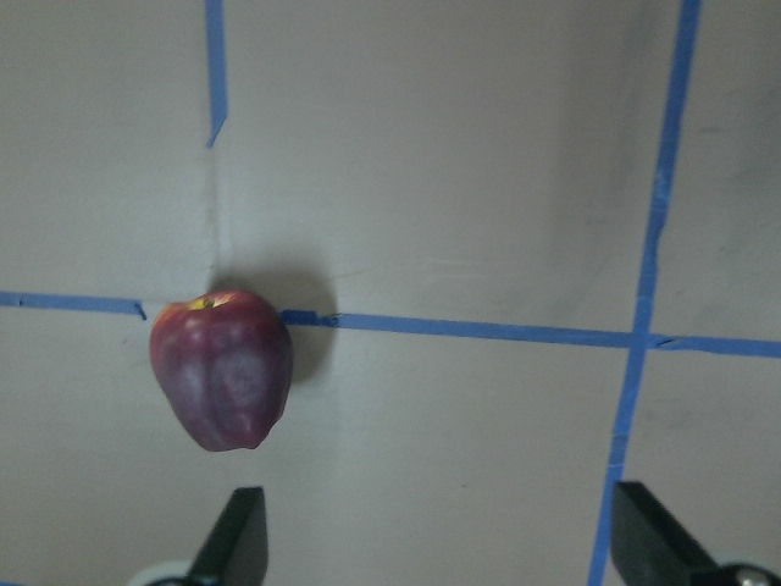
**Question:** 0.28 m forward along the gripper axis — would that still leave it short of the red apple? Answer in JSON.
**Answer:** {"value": false}

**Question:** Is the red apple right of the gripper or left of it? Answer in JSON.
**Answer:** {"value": "left"}

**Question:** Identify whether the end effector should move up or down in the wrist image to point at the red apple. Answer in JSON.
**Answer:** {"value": "up"}

